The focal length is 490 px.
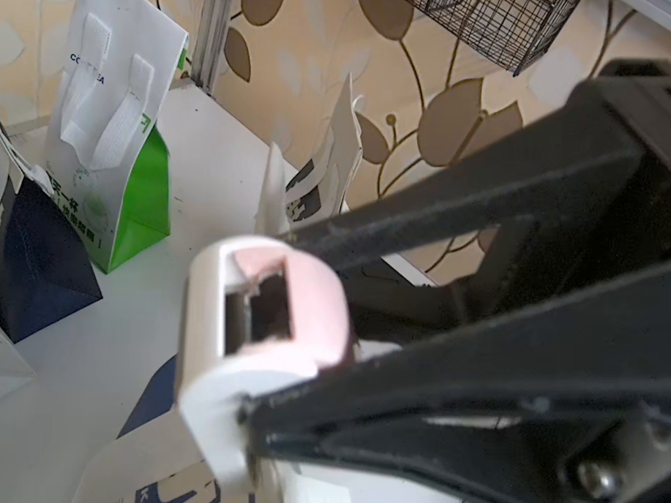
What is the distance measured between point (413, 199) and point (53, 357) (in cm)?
45.9

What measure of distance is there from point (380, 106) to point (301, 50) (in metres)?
0.163

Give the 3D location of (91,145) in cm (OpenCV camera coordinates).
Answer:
(-24.4, -9.8, 48.0)

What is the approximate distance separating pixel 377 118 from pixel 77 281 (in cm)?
51.8

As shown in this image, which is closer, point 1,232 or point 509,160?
point 509,160

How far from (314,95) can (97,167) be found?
450 millimetres

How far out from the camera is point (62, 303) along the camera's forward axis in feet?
1.523

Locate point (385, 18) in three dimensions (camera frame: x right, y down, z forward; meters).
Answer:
(0.069, -0.311, 0.742)

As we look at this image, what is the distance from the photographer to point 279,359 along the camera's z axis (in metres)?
0.098

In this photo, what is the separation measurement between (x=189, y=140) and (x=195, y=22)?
224 millimetres

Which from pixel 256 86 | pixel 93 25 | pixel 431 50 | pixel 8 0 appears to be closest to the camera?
pixel 93 25

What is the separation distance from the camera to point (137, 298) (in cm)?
53.0

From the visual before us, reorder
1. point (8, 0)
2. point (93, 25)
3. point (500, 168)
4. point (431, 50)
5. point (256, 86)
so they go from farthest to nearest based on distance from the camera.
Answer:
1. point (256, 86)
2. point (431, 50)
3. point (8, 0)
4. point (93, 25)
5. point (500, 168)

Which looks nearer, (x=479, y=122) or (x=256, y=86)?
(x=479, y=122)

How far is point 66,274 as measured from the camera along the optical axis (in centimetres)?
44.5

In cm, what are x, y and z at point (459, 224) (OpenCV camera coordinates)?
(2.6, -0.5, 10.9)

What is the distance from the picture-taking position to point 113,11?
0.438 meters

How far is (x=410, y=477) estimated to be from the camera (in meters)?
0.111

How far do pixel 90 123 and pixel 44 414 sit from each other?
264 mm

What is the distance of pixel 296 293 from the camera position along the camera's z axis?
0.349 feet

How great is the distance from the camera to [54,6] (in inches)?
24.49

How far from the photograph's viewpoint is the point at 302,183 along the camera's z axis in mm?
527
